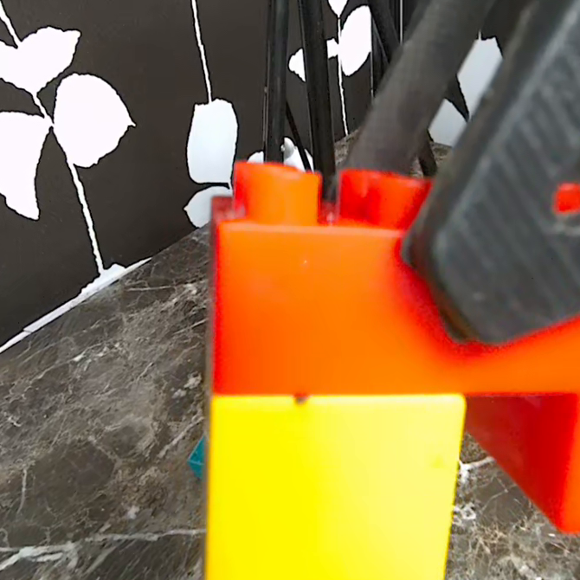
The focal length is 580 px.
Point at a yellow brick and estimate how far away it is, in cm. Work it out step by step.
Position in the image: (333, 473)
Endpoints: (207, 539), (447, 546)
Apparent span = √((447 - 207)² + (546 - 539)²) = 240 px
Physical span ≈ 3.0 cm
Distance = focal length · physical span / apparent span = 580 · 3.0 / 240 = 7.2 cm
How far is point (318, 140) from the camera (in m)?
0.462
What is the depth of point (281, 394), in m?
0.068
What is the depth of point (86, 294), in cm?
58.9
